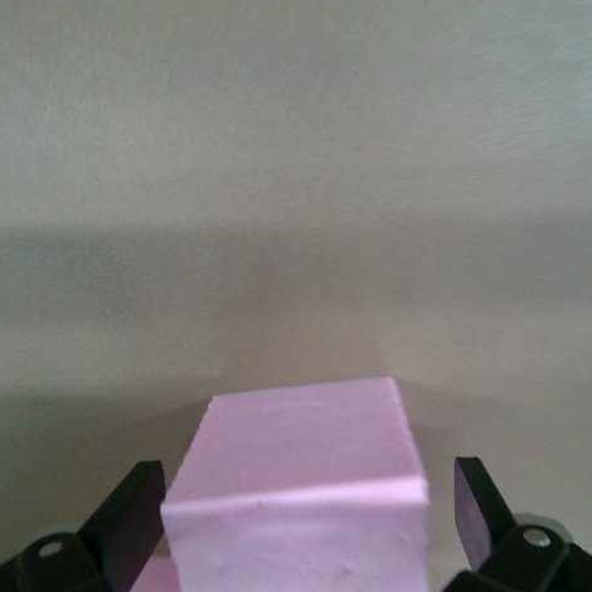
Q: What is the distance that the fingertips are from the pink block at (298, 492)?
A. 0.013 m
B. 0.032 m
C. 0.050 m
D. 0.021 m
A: C
